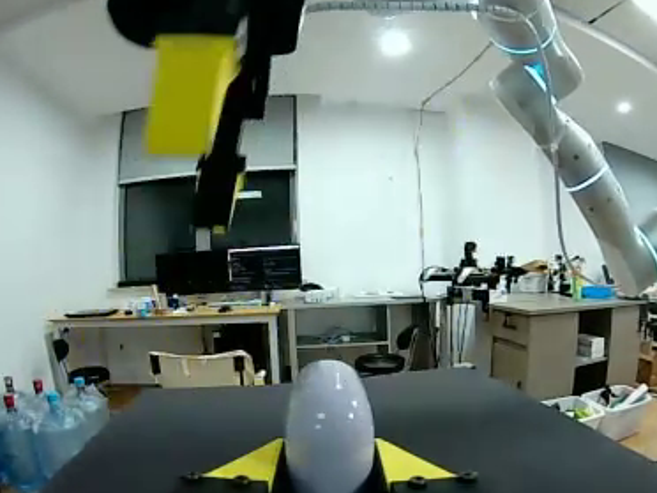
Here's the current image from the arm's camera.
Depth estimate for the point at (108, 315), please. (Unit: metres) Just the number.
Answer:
2.11
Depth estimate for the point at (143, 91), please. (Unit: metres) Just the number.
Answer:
2.55
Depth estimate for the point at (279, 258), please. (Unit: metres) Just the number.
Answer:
2.71
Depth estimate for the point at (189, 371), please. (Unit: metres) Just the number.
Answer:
1.37
